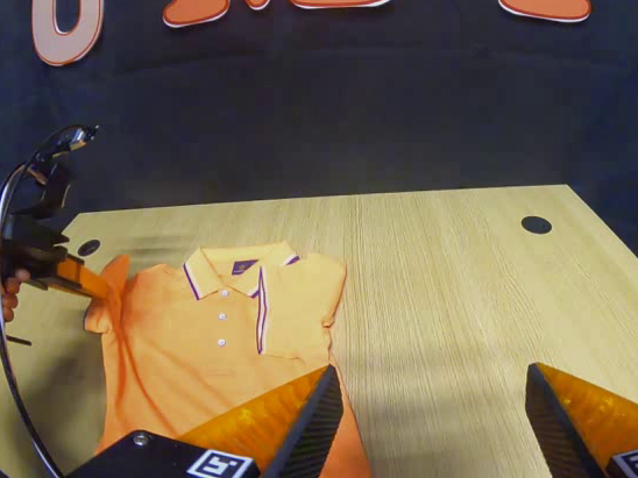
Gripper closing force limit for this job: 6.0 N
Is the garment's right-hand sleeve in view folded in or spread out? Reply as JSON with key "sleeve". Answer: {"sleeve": "folded in"}
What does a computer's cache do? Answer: It keeps frequently used data close at hand so it can be accessed faster.
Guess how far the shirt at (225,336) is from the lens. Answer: 42.4 centimeters
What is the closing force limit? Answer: 6.0 N
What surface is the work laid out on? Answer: A light wood-grain table
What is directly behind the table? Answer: A dark backdrop
